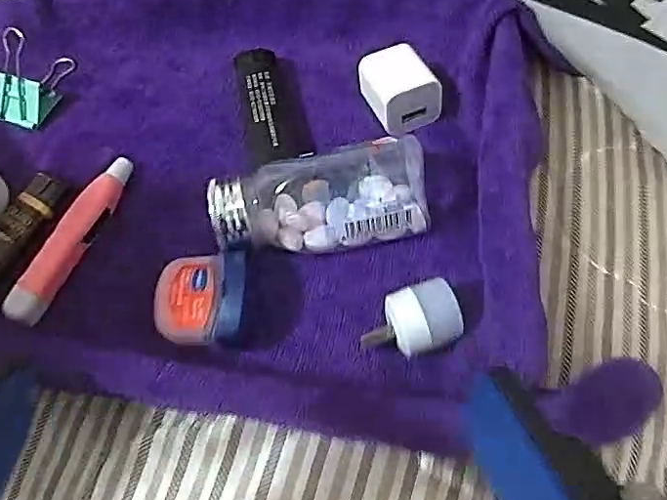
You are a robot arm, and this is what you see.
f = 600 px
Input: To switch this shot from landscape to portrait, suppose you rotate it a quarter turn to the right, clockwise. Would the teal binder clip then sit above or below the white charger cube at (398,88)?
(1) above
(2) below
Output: (1)
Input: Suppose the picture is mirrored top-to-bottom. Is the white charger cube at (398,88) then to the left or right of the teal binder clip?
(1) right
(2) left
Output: (1)
